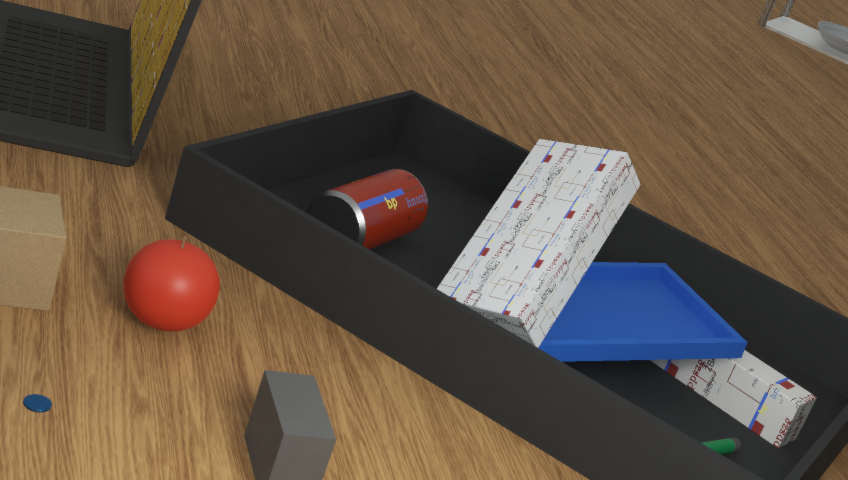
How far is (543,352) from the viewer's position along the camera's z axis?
1.156 metres

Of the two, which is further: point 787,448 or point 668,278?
point 668,278

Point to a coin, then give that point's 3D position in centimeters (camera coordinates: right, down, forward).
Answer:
(37, 403), at (-27.1, 11.5, 100.9)

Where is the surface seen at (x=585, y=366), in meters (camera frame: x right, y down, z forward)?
(0.148, 0.116, 1.318)

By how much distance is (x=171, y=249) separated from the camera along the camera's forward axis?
3.697ft

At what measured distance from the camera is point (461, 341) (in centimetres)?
118.6

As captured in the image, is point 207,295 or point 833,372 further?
point 833,372

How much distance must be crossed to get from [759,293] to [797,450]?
208 millimetres

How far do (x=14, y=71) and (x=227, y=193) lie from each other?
34.8cm

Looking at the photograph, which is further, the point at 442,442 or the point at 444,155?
the point at 444,155

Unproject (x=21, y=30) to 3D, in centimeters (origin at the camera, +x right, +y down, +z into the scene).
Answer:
(-44.4, -23.1, 158.6)

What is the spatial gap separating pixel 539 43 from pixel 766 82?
472 mm

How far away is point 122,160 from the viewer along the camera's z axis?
138.8cm

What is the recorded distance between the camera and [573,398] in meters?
1.144

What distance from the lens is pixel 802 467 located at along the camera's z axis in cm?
112.1

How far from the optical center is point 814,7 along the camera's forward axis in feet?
10.558

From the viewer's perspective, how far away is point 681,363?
1347 mm

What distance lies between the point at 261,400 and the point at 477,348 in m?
0.222

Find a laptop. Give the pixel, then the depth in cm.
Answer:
[87,78], 152.5 cm
